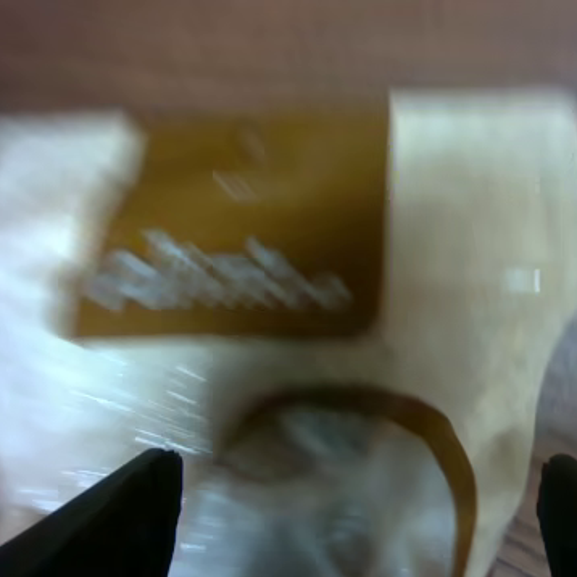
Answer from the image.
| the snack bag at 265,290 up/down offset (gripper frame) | 1.5 centimeters up |
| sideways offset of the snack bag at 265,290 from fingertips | 2.5 centimeters to the left |
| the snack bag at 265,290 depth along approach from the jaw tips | 5.0 centimeters |
